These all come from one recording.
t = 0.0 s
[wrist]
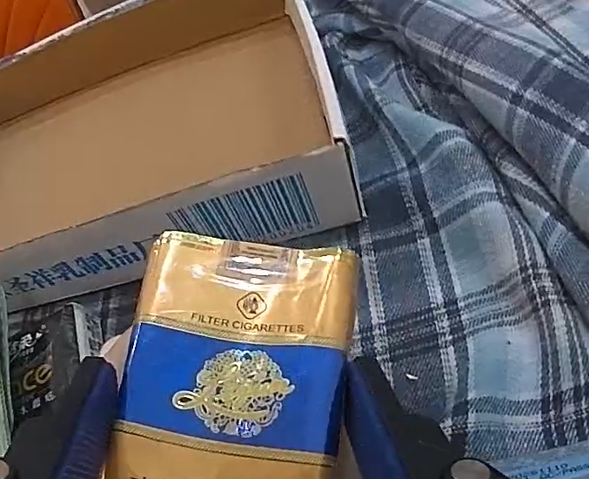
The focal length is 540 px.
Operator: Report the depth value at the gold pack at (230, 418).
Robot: About 11.1 centimetres.
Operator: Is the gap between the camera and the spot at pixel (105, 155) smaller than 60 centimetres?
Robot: Yep.
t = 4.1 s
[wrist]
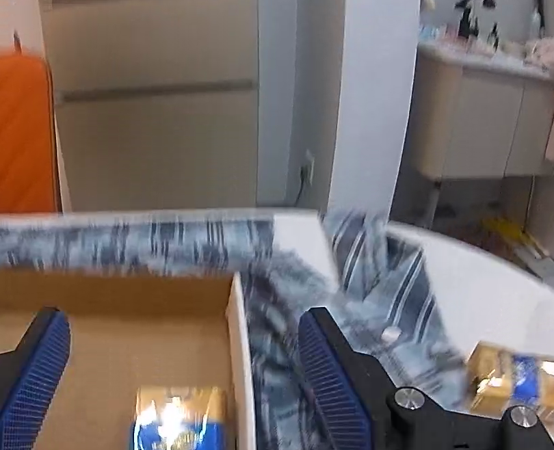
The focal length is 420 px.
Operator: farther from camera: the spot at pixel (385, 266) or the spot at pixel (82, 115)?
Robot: The spot at pixel (82, 115).
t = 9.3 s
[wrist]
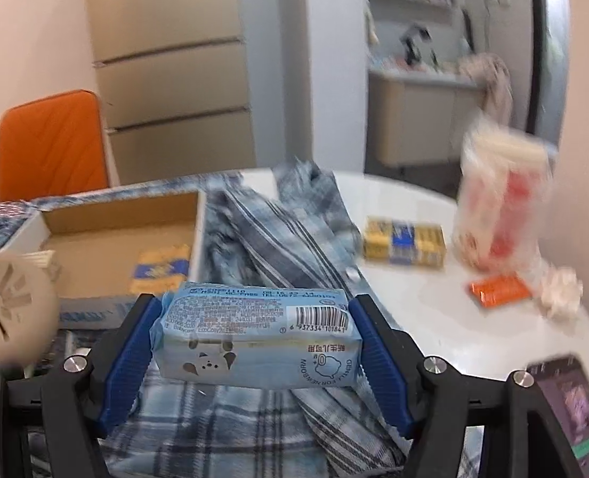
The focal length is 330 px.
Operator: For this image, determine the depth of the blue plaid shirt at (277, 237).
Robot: About 31.2 centimetres.
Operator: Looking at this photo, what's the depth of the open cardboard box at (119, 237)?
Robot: About 36.4 centimetres.
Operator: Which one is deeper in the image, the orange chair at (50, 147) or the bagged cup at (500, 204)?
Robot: The orange chair.
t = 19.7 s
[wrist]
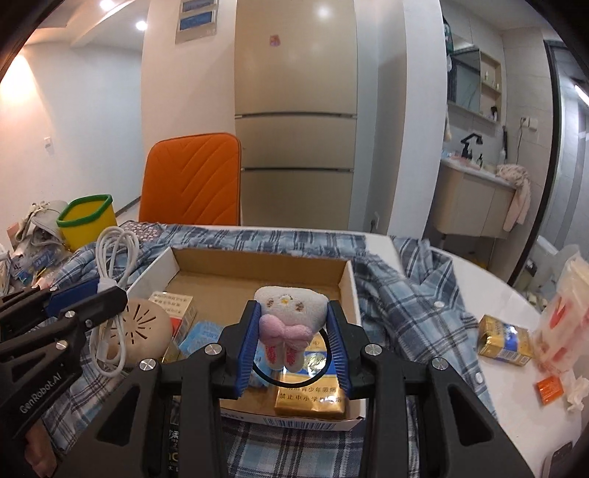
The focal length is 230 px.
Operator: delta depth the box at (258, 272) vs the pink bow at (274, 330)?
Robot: About 17.4 centimetres.
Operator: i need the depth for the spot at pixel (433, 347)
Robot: About 16.0 centimetres.
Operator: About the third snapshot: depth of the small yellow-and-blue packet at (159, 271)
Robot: About 28.2 centimetres.
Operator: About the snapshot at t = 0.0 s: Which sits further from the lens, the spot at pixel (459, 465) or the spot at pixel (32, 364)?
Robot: The spot at pixel (32, 364).
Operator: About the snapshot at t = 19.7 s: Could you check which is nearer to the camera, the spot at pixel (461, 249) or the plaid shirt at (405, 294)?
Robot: The plaid shirt at (405, 294).
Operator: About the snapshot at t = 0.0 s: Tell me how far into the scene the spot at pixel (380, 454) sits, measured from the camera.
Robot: About 9.1 centimetres.
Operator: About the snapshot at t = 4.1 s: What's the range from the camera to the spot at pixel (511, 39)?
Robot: About 157.1 centimetres.
